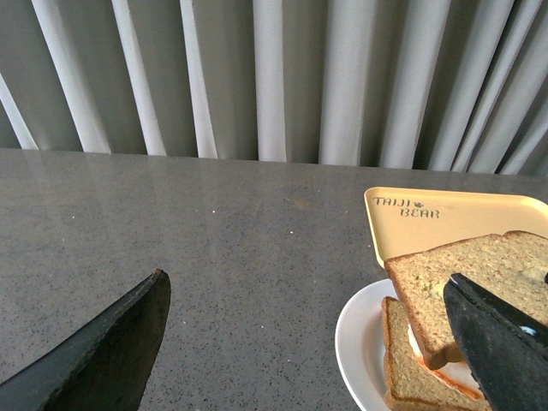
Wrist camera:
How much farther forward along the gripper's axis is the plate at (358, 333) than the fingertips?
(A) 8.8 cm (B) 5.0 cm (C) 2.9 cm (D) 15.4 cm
D

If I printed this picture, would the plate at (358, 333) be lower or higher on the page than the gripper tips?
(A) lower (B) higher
A

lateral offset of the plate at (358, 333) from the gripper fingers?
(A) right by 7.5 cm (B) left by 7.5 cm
A

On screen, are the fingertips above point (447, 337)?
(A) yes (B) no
A

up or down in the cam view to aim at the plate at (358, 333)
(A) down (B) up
A

